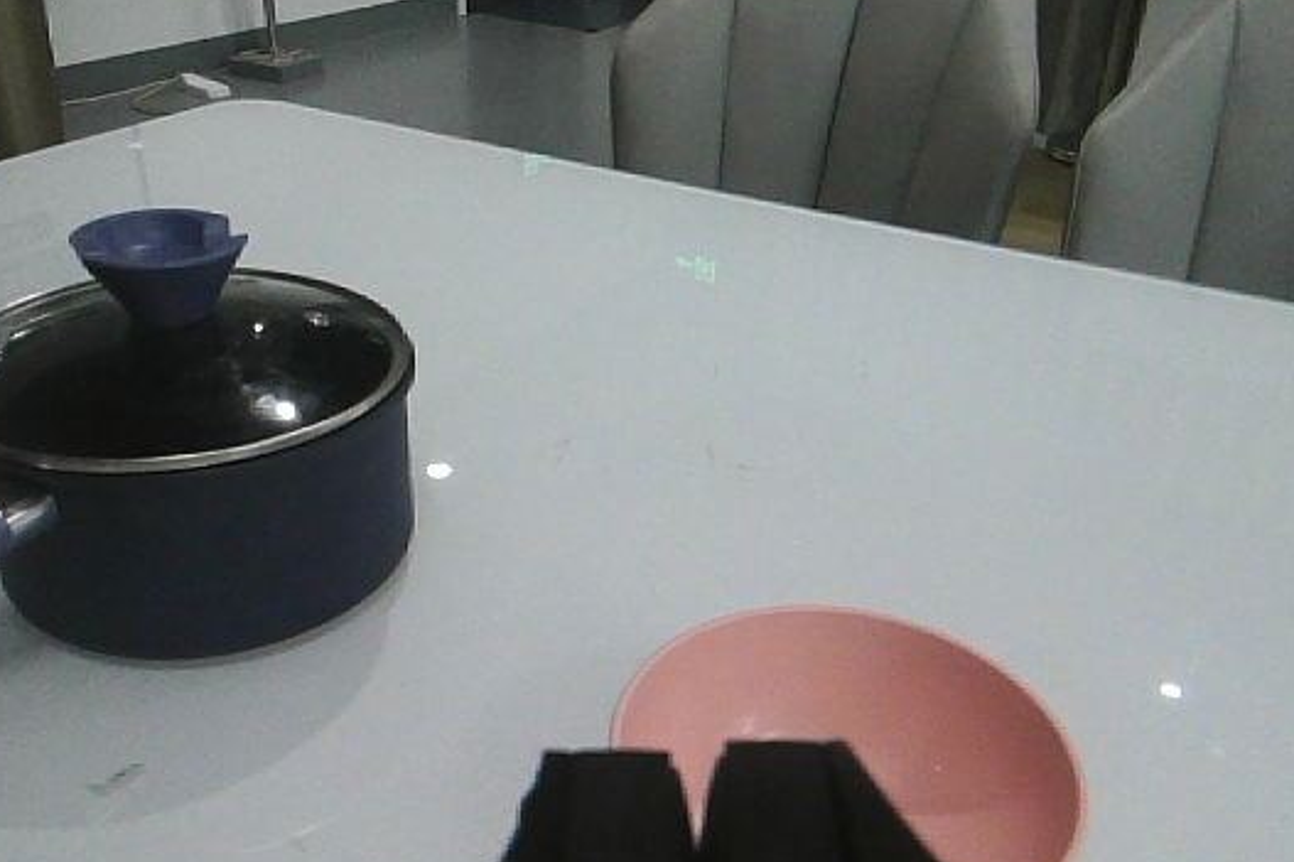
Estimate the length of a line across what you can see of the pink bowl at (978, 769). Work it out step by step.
Physical size: about 13.2 cm
Edge pixels: (638, 674), (1084, 811)
Size in pixels = sqrt((1084 - 638)^2 + (811 - 674)^2) = 467 px
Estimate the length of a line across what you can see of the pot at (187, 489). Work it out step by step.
Physical size: about 17.1 cm
Edge pixels: (82, 648), (249, 270)
Size in pixels = sqrt((249 - 82)^2 + (648 - 270)^2) = 413 px
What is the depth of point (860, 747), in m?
0.411
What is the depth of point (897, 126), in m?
1.352
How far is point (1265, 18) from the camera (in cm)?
116.4
